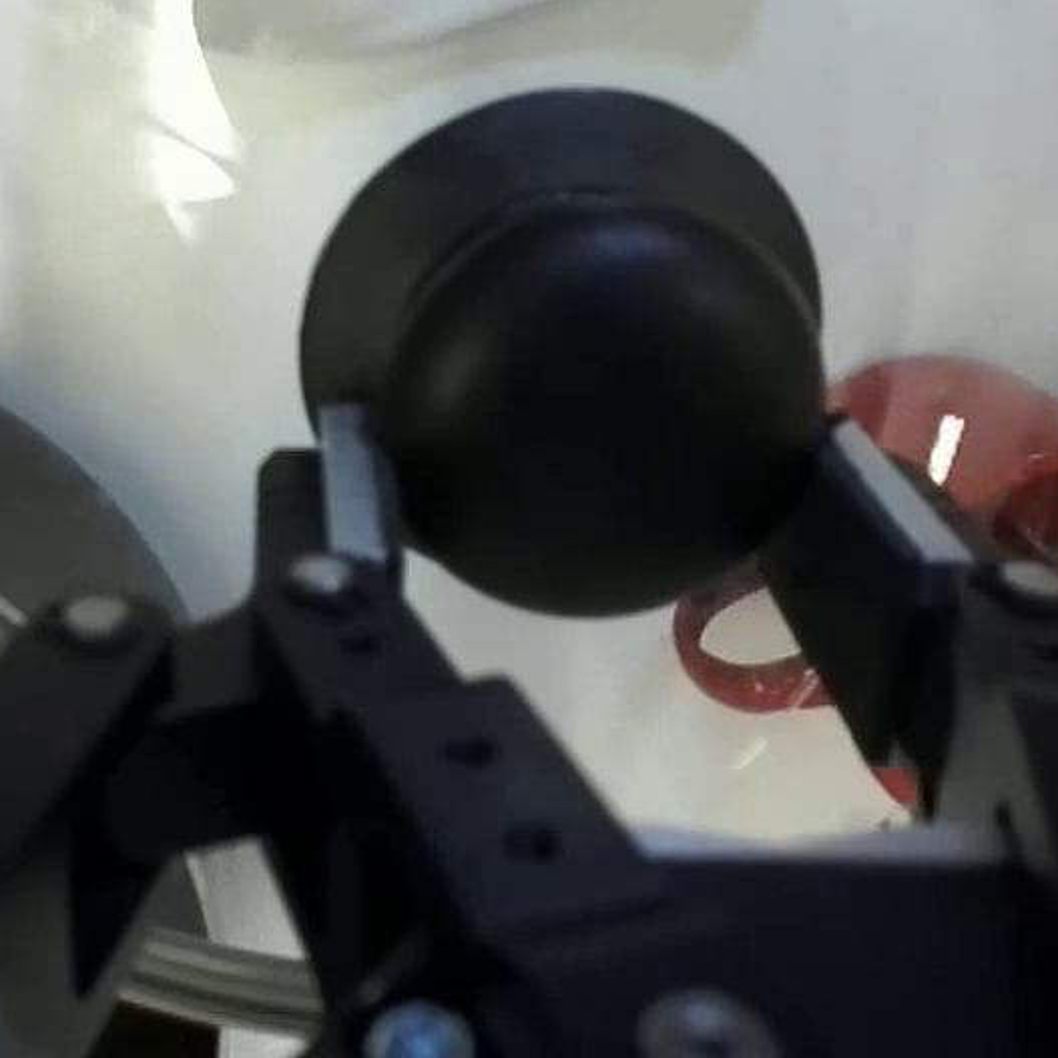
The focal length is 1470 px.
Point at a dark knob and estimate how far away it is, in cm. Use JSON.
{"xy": [597, 386], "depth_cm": 14.0}
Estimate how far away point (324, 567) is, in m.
0.128
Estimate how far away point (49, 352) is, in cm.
36.6
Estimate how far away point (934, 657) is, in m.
0.131
